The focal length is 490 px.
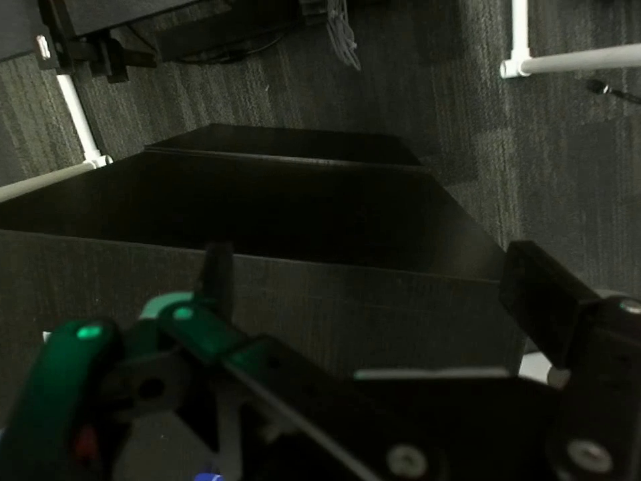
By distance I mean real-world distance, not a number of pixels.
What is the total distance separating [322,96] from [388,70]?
0.184 m

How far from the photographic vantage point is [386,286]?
0.397m

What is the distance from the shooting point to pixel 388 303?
401mm

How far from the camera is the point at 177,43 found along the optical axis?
1207mm

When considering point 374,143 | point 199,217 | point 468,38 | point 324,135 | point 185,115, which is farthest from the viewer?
point 185,115

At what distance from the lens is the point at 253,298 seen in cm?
40.6

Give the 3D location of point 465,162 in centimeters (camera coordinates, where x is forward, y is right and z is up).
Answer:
(133.7, 39.0, 21.2)

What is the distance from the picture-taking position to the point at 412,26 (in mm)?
1232

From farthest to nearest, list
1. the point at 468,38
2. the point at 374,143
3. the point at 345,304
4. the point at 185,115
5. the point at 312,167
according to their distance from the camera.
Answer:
1. the point at 185,115
2. the point at 468,38
3. the point at 374,143
4. the point at 312,167
5. the point at 345,304

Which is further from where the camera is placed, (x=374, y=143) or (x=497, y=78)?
(x=497, y=78)

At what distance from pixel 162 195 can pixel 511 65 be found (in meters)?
1.020

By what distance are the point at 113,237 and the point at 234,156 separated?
1.319 feet

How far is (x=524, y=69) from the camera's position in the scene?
46.81 inches

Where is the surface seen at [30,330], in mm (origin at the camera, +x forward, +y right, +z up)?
(426, -261, -81)

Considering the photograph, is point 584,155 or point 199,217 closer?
point 199,217

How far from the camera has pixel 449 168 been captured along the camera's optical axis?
52.91 inches

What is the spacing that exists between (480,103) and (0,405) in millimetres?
1216

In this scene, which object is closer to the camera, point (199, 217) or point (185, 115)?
point (199, 217)

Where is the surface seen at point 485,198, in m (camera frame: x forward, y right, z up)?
(1.368, 0.451, 0.117)

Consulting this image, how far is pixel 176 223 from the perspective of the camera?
17.78 inches

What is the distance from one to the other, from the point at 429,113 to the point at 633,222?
0.637 meters

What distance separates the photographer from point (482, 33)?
1.232 m

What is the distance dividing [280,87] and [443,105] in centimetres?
43.2
